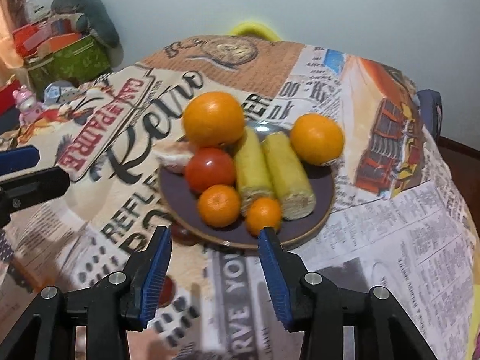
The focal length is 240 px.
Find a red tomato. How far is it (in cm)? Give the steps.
Pixel: (210, 168)
Opposite edges: (184, 174), (233, 163)
Span in pixels = √((233 - 184)² + (174 - 163)²) = 50 px
True span ≈ 4.9 cm
Distance = focal length × true span / span in pixels = 240 × 4.9 / 50 = 23.5 cm
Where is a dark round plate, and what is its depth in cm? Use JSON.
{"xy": [321, 186], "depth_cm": 23.5}
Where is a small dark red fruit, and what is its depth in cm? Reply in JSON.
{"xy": [181, 233], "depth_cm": 21.1}
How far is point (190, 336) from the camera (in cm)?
15.0
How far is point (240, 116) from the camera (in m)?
0.232
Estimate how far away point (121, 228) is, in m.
0.230
